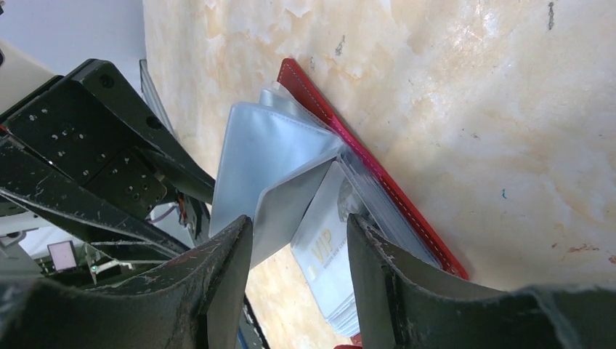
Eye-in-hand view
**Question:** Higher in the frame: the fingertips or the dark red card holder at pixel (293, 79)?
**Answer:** The dark red card holder at pixel (293, 79).

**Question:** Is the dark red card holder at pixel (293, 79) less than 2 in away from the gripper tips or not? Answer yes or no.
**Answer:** No.

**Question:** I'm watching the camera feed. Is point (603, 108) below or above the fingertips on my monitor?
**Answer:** Above.

